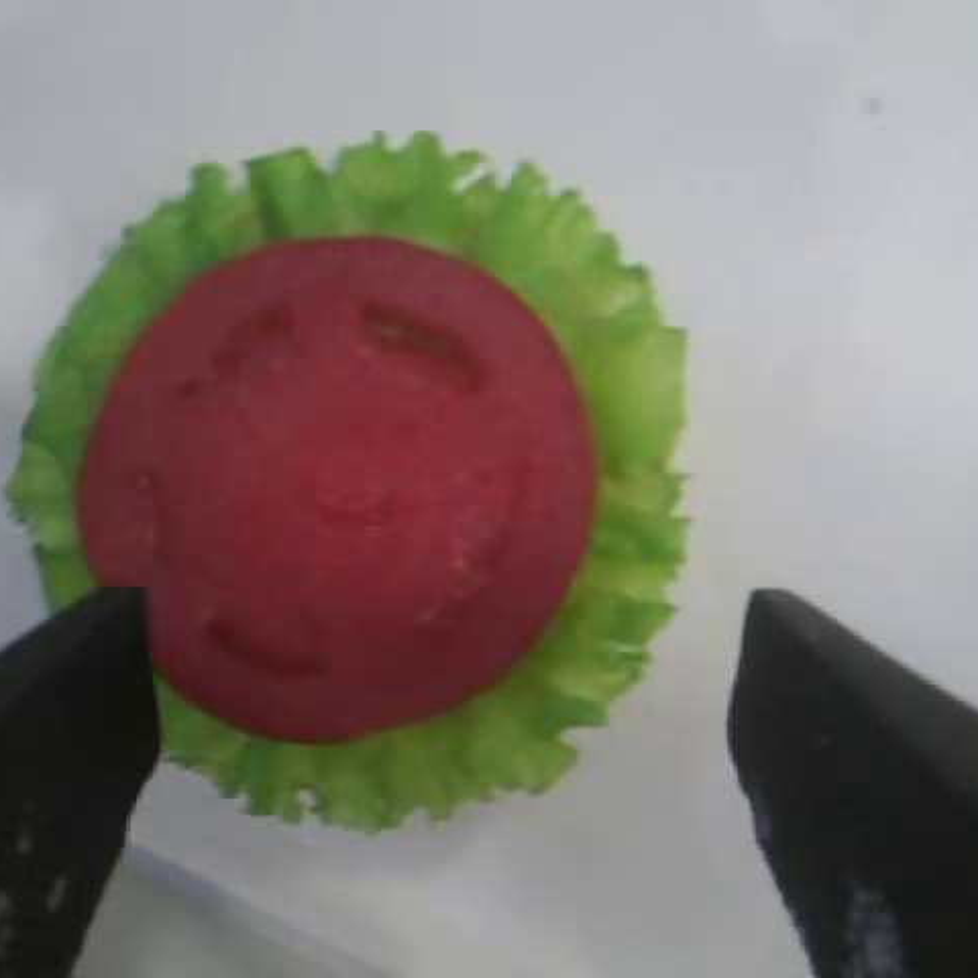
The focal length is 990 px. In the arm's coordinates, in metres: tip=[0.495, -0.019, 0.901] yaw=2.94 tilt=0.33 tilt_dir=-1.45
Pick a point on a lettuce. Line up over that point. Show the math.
Lettuce: pixel (620, 367)
Spot straight below the gripper: (471, 602)
Error right in the picture ≈ 0.023 m
Error up in the picture ≈ 0.037 m
Picture right, in the arm's axes = (cos(yaw), sin(yaw)) = (cos(2.94), sin(2.94)) = (-0.980, 0.200)
Picture up, in the arm's axes = (-sin(yaw), cos(yaw)) = (-0.200, -0.980)
Move = error right × picture right + error up × picture up = 0.023 × (-0.980, 0.200) + 0.037 × (-0.200, -0.980) = (-0.030, -0.032) m
New position = tip + move = (0.495, -0.019) + (-0.030, -0.032) = (0.465, -0.051) m
Distance to move = √((-0.030)² + (-0.032)²) = 0.044 m
Lined up already (within 0.02 m)? 0.044 ≥ 0.02, so no
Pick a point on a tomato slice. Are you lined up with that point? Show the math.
Tomato slice: pixel (335, 479)
Spot straight below the gripper: (471, 602)
Error right in the picture ≈ -0.021 m
Error up in the picture ≈ 0.019 m
Picture right, in the arm's axes = (cos(yaw), sin(yaw)) = (cos(2.94), sin(2.94)) = (-0.980, 0.200)
Picture up, in the arm's axes = (-sin(yaw), cos(yaw)) = (-0.200, -0.980)
Move = error right × picture right + error up × picture up = -0.021 × (-0.980, 0.200) + 0.019 × (-0.200, -0.980) = (0.017, -0.023) m
New position = tip + move = (0.495, -0.019) + (0.017, -0.023) = (0.512, -0.042) m
Distance to move = √(0.017² + (-0.023)²) = 0.029 m
Lined up (within 0.02 m)? 0.029 ≥ 0.02, so no
